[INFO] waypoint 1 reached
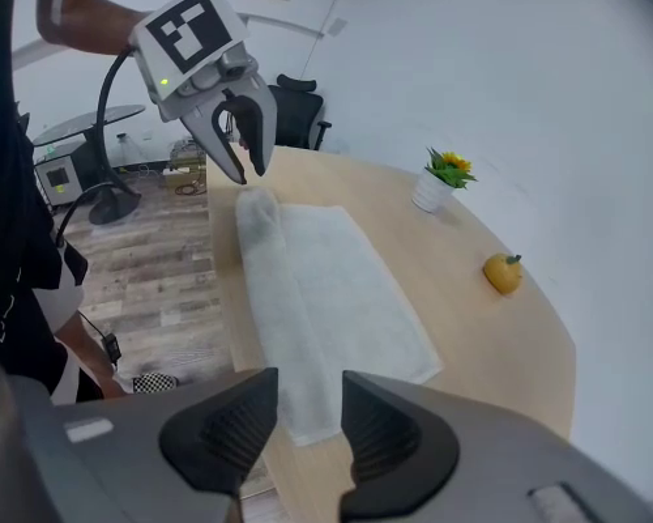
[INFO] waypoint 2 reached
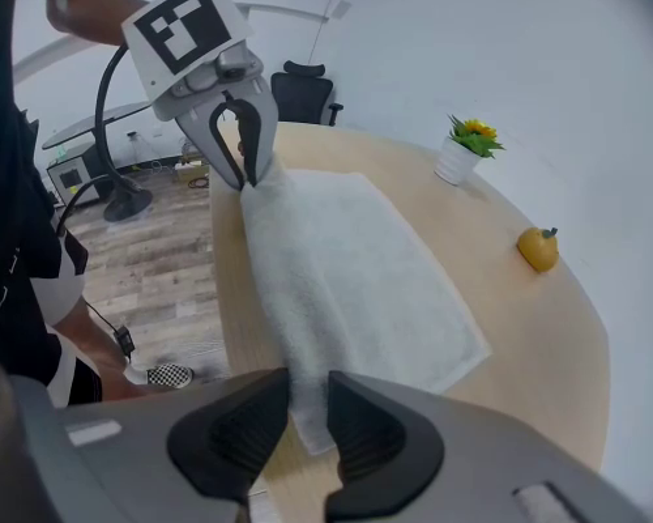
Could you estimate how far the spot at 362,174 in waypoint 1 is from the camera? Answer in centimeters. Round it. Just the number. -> 56
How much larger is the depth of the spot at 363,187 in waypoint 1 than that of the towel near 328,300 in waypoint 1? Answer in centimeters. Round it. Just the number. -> 27
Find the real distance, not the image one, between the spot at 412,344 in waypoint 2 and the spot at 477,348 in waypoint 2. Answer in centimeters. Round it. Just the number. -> 7
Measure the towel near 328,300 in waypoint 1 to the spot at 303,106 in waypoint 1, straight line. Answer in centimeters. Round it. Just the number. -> 184
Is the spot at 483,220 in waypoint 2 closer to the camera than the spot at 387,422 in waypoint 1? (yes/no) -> no
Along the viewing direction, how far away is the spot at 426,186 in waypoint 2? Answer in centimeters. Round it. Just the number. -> 38
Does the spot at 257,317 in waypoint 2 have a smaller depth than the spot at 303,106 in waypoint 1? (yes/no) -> yes
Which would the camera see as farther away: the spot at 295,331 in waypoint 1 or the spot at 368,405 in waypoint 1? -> spot at 295,331 in waypoint 1
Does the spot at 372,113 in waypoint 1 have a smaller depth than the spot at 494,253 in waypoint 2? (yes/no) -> no
